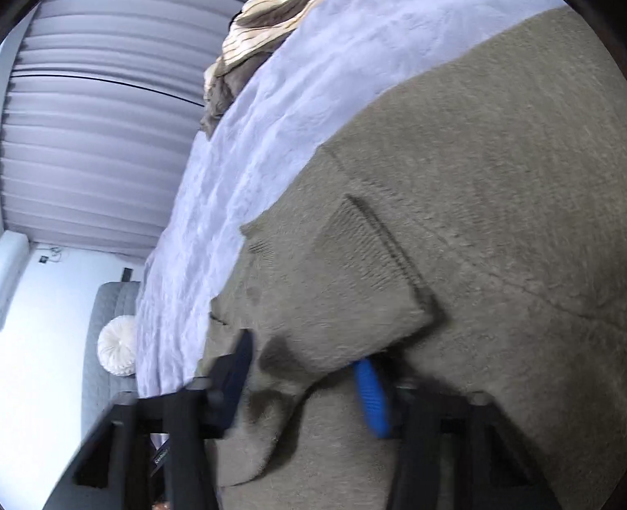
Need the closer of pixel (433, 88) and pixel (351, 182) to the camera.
Pixel (433, 88) is nearer the lens.

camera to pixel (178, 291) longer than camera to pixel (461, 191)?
Yep.

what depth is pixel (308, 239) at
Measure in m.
Roughly 0.156 m.

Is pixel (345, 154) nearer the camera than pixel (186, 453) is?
Nope.

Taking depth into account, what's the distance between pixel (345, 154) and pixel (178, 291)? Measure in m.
Close to 0.668 m.

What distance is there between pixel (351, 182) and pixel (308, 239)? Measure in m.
About 0.044 m apart.

